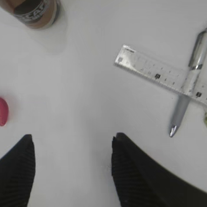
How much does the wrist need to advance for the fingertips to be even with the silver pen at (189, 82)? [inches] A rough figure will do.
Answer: 5 inches
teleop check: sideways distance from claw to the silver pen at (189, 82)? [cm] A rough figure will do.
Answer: 14 centimetres right
